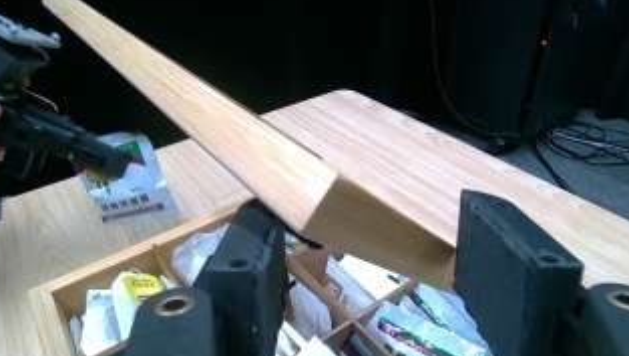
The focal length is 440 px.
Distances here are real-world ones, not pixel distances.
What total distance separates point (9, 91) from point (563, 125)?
2.114 meters

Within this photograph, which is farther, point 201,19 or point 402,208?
point 201,19

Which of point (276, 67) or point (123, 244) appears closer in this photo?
point (123, 244)

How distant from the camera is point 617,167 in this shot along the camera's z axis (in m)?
1.669

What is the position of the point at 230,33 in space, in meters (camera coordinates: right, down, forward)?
(-0.223, -0.384, 1.186)

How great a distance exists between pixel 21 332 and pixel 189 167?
0.249 metres

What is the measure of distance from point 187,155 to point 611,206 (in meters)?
1.519

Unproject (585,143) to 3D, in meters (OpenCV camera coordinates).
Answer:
(1.163, -0.146, 1.815)

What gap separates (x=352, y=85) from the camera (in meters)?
1.594

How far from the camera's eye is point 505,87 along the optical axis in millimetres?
1608

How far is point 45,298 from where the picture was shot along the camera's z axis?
0.917ft

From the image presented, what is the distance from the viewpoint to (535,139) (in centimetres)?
186.0

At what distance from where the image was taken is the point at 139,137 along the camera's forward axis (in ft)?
1.253

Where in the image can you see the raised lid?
(214, 127)

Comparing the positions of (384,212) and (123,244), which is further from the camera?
(123,244)

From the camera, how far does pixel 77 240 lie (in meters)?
0.439

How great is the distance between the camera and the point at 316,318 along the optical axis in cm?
27.4

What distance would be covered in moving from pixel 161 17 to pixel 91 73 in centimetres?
21.0
